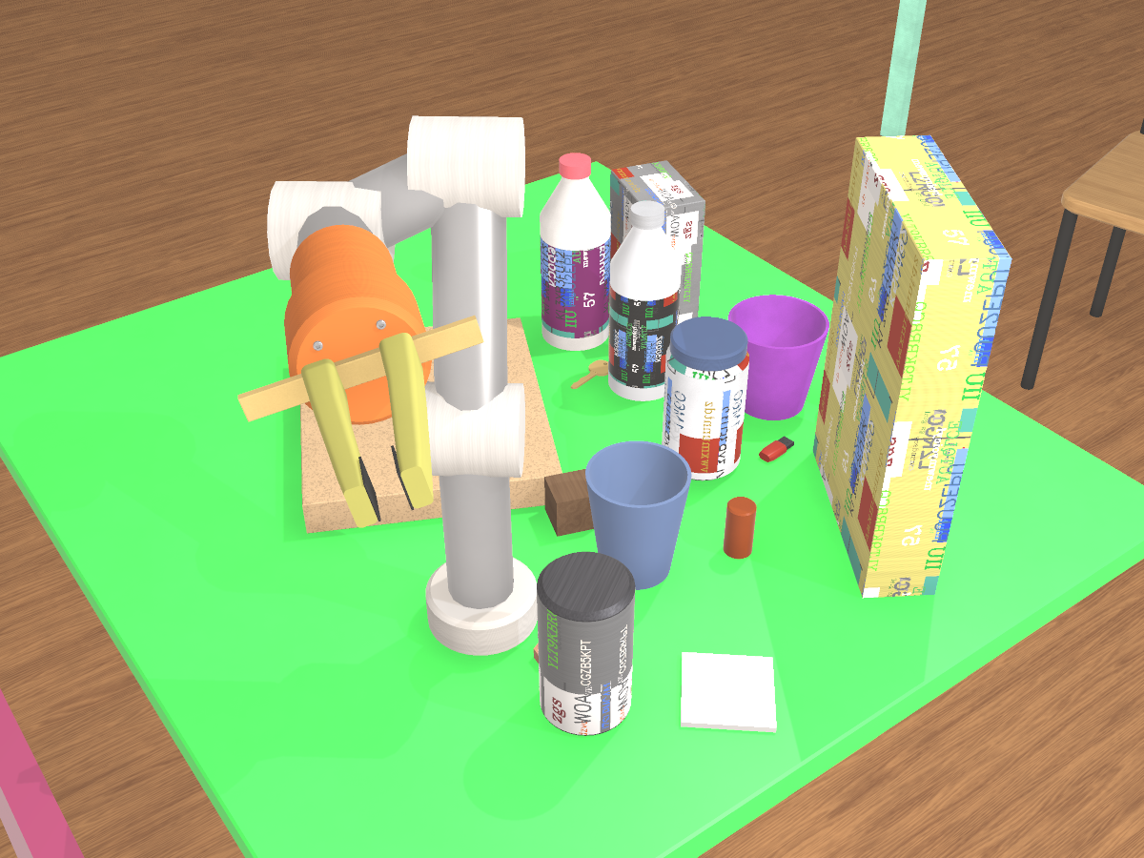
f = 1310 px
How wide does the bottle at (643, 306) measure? Approximately 2.5 inches
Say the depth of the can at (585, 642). Approximately 33.8 inches
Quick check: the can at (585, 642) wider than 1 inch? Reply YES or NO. YES
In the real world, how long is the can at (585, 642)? Approximately 5.2 inches
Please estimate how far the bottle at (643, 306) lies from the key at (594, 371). Approximately 4.7 inches
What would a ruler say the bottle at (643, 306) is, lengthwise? Approximately 7.6 inches
